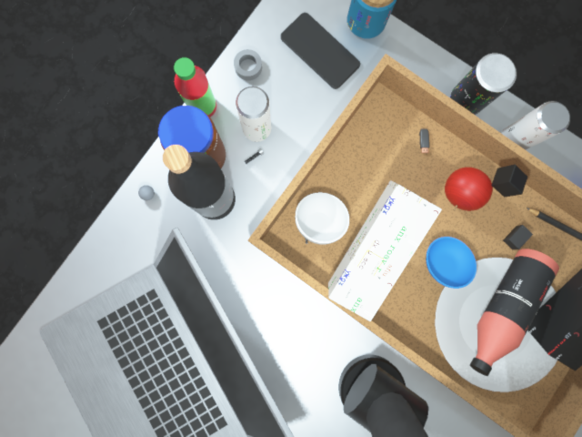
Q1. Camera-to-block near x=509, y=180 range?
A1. 72.1 cm

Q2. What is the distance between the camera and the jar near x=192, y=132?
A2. 67.2 cm

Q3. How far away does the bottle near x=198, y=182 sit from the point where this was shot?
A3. 58.1 cm

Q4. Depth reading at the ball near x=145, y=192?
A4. 78.0 cm

